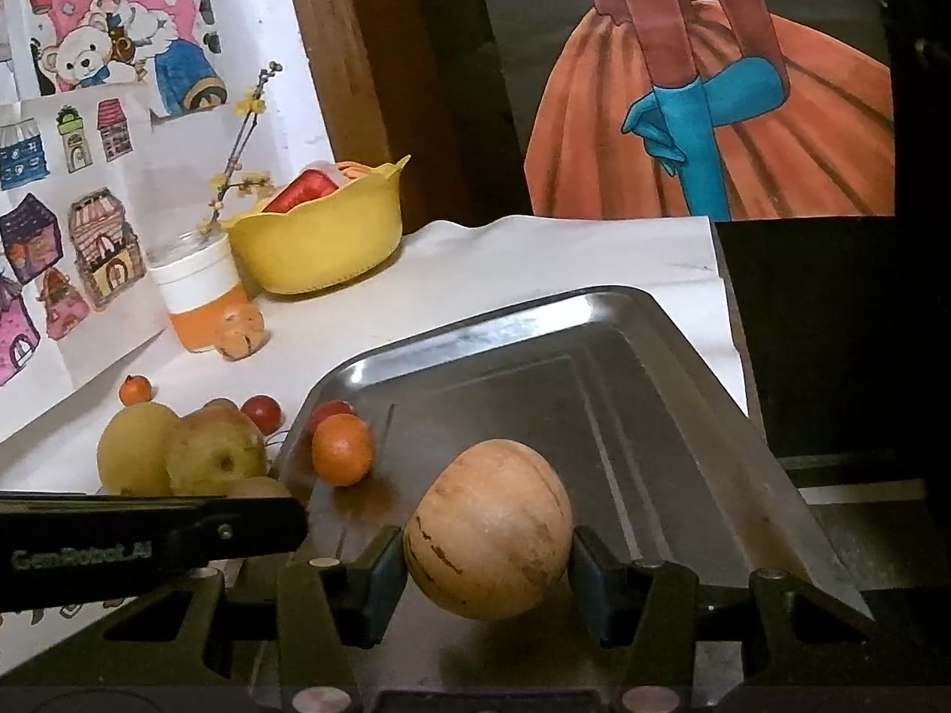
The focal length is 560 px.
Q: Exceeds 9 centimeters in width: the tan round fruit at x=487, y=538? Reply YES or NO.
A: NO
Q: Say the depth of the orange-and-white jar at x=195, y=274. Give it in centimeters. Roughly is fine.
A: 44 centimeters
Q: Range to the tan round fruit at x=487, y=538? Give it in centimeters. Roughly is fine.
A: 12 centimeters
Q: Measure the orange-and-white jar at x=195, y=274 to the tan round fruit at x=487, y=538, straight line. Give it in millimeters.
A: 434 millimeters
